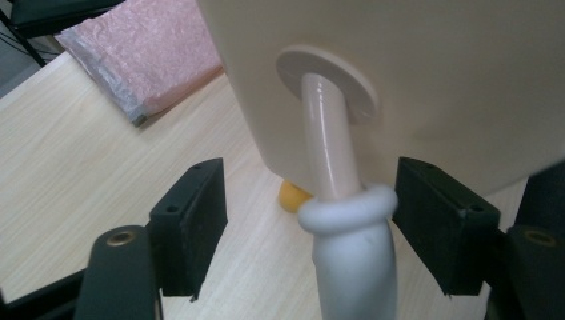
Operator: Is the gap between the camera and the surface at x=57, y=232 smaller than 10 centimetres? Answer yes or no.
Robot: No.
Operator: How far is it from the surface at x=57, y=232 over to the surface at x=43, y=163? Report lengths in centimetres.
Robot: 9.5
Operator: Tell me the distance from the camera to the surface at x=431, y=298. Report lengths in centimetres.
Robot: 24.9
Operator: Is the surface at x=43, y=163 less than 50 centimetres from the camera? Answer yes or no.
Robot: Yes.
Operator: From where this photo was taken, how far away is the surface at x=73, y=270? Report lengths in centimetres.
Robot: 27.9
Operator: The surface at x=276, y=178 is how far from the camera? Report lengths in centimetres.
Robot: 30.9
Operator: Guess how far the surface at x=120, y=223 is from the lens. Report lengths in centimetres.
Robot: 29.7
